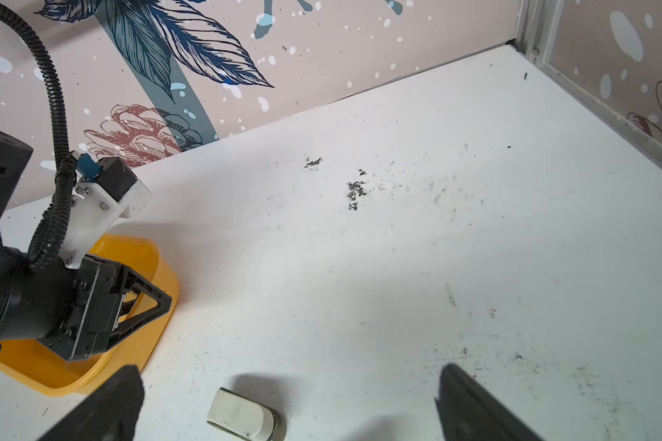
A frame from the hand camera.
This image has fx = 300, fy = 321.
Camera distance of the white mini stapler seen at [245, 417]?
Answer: 235 mm.
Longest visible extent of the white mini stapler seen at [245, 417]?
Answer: 65 mm.
